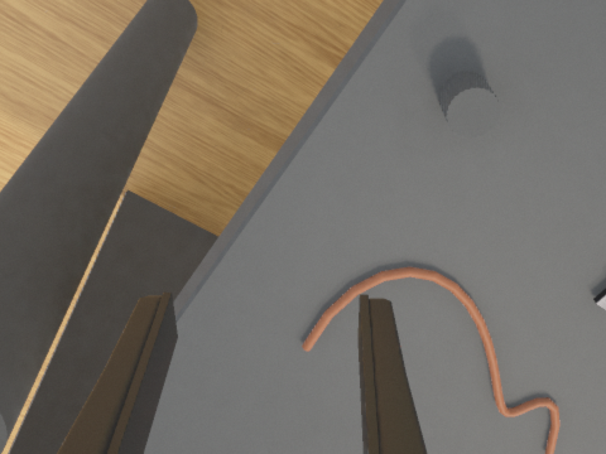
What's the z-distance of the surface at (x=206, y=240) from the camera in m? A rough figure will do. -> roughly 1.32 m
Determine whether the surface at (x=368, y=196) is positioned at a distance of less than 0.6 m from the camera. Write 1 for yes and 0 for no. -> 1
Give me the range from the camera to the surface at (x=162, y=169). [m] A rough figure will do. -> roughly 1.28 m
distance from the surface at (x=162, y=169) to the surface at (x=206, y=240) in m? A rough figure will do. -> roughly 0.16 m
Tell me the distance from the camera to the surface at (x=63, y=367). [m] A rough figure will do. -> roughly 0.91 m
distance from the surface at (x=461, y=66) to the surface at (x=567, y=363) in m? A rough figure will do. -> roughly 0.20 m
